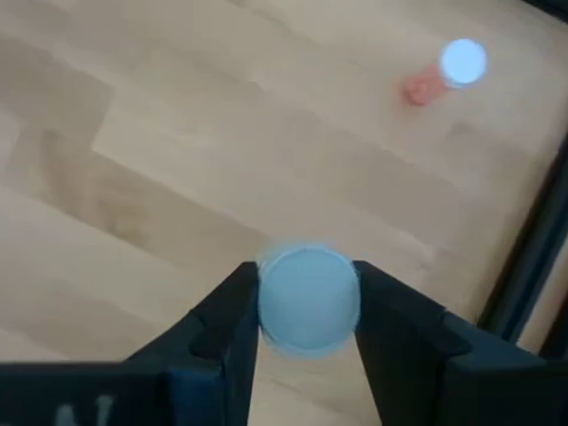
closer to camera: point <407, 148> or the white-capped medicine bottle at <307, 295>?
Answer: The white-capped medicine bottle at <307, 295>.
Depth of point <483, 23> from the viewer? (Unit: centimeters) Roughly is fine.
Answer: About 29 cm.
Along the viewing direction, how far away is point <342, 18>? (Unit: centimeters) Roughly is fine.
Answer: About 28 cm.
What's the 3D distance point <483, 23> to the white-capped medicine bottle at <307, 295>? (Unit: centimeters) Roughly is fine.
Answer: About 29 cm.
Point <562, 117> or point <549, 399>: which one is farther away from the camera?
Answer: Point <562, 117>.
